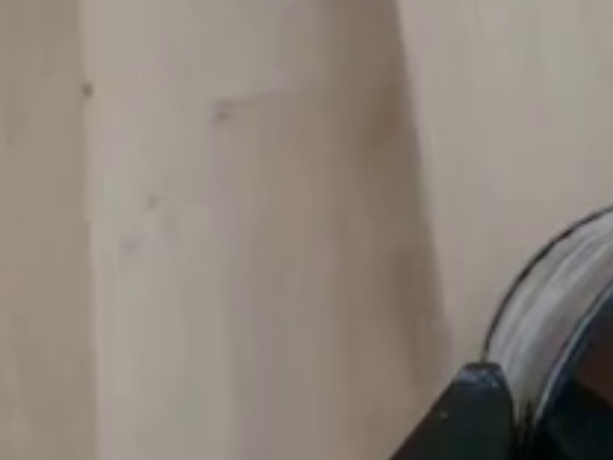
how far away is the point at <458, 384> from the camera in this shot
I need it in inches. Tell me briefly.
From the viewpoint of this photo, the point at <458, 384> is 3.8 inches away.
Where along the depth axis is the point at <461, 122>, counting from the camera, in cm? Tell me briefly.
Relative to the camera, the point at <461, 122> sits at a depth of 21.8 centimeters.
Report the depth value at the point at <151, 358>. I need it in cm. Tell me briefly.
The camera sees the point at <151, 358> at a depth of 34.5 centimeters.
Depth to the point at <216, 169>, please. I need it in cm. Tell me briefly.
The range from the camera to the point at <216, 169> is 36.8 centimeters.
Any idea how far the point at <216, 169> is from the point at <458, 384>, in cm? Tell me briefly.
The Euclidean distance from the point at <216, 169> to the point at <458, 384> measures 27.8 centimeters.
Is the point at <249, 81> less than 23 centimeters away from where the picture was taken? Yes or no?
no
